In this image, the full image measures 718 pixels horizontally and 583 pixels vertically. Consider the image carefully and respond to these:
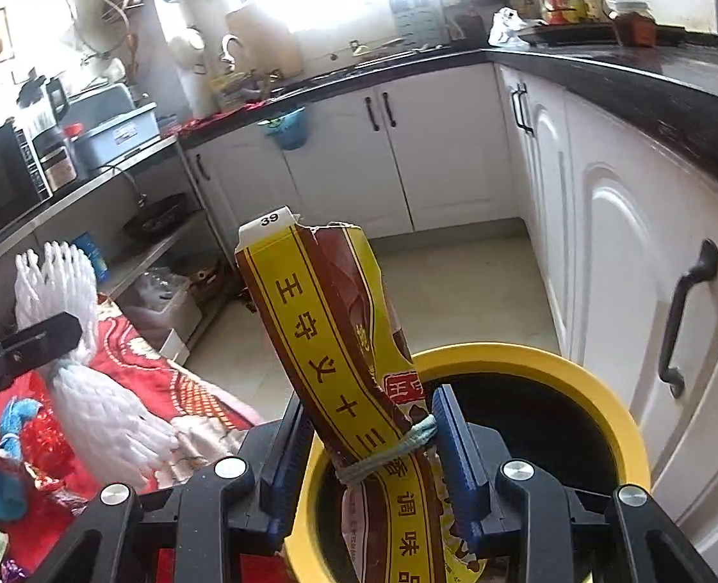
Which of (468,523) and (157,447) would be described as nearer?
(468,523)

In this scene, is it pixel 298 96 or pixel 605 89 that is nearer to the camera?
pixel 605 89

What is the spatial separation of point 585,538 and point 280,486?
0.067m

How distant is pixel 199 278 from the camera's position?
1.500m

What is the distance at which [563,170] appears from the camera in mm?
551

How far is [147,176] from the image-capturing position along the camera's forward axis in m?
1.586

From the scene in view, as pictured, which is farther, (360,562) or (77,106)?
(77,106)

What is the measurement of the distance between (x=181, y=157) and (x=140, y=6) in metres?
0.913

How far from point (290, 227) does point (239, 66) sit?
6.176ft

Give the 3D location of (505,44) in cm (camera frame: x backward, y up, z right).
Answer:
(-103.8, 81.5, 47.1)

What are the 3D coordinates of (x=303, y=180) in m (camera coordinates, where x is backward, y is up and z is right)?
(-1.473, 0.431, -0.215)

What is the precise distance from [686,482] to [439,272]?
1244 millimetres

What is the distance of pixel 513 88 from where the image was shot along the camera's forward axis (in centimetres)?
87.6

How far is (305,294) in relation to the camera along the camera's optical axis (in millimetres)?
101

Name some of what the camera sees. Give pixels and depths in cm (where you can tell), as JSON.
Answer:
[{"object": "black counter", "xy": [717, 95]}, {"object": "bin", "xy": [602, 396], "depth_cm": 25.6}]

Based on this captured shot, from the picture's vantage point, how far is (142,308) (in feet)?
4.121

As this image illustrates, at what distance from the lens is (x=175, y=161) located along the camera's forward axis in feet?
4.936

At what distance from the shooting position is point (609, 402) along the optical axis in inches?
9.77
